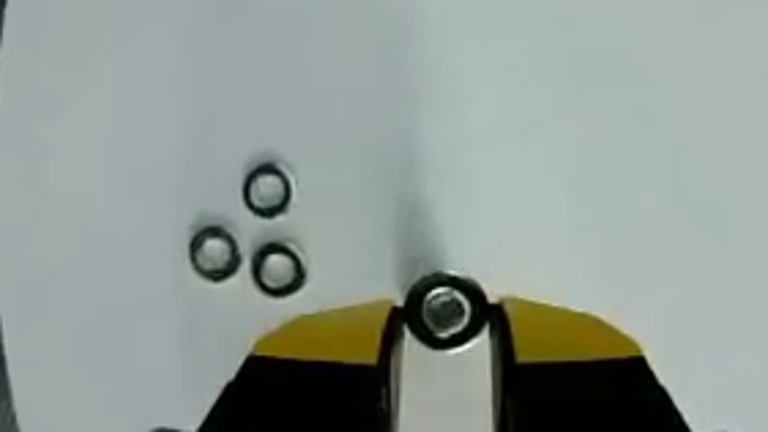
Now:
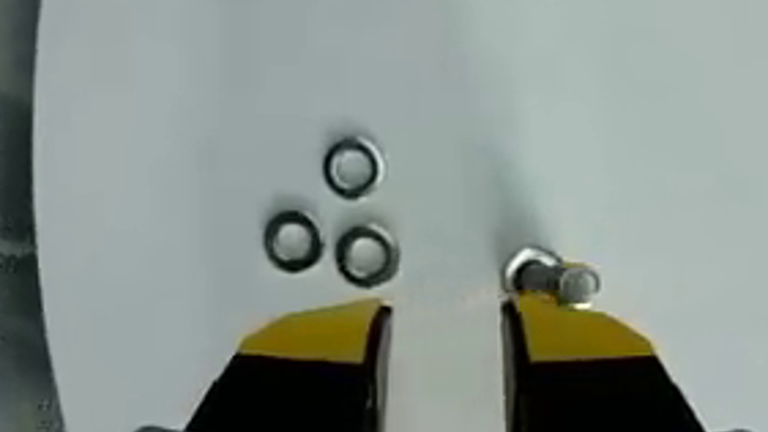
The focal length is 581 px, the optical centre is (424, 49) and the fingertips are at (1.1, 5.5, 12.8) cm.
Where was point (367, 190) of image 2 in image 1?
[281, 210]
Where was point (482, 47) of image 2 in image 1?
[394, 83]
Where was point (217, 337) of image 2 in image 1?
[155, 337]
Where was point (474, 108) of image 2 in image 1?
[383, 138]
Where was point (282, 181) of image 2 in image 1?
[207, 200]
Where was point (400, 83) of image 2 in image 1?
[321, 113]
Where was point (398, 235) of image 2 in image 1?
[307, 251]
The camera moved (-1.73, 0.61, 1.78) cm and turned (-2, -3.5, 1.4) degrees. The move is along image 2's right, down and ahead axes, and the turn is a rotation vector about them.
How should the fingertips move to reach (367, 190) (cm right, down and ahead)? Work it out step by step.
In image 1: (281, 210)
Lens distortion: too large to triangulate
Depth ≈ 17.2 cm
Right of the camera = (x − centre x) × depth ÷ focal length = (367 − 424) × 17.2 ÷ 581 = -1.7 cm
Down from the camera = (y − centre y) × depth ÷ focal length = (190 − 49) × 17.2 ÷ 581 = 4.2 cm
From the fingertips = (right, down, depth) − fingertips = (-1.7, 4.2, 17.2) − (1.1, 5.5, 12.8) = (-2.8, -1.3, 4.4) cm
Between the fingers? no
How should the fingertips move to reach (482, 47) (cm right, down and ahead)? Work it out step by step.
In image 1: (394, 83)
Lens distortion: small
With the camera's turn undone = (394, 83) rotated by (2, 3.5, -1.4) degrees = (430, 63)
Disparity in x = 430 − 482 = -52 px
Pixels from centre = 430 − 424 = 6 px
Depth = (focal length × move right − pixels from centre × move ahead) ÷ disparity = (581 × (-1.73) − 6 × 1.78) ÷ (-52) = (-1005.13 − 10.68) ÷ (-52) = -1015.81 ÷ (-52) = 19.5 cm
Right of the camera = (x − centre x) × depth ÷ focal length = (482 − 424) × 19.5 ÷ 581 = 1.9 cm
Down from the camera = (y − centre y) × depth ÷ focal length = (47 − 49) × 19.5 ÷ 581 = -0.1 cm
From the fingertips = (right, down, depth) − fingertips = (1.9, -0.1, 19.5) − (1.1, 5.5, 12.8) = (0.8, -5.6, 6.7) cm
Between the fingers? no
